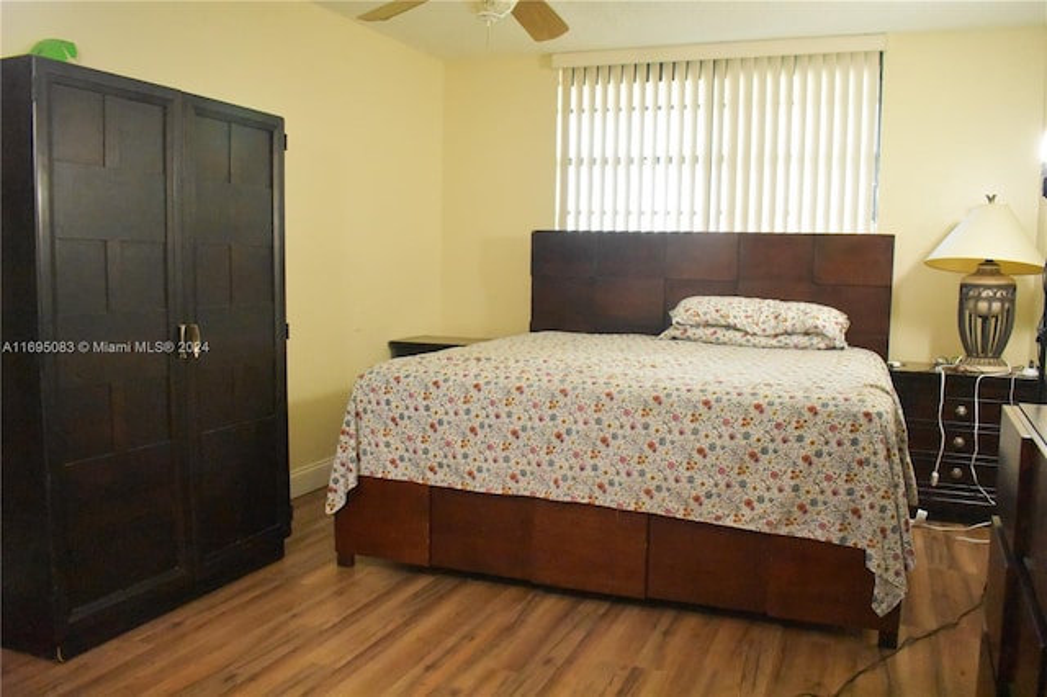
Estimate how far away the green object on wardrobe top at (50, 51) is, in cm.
290.6
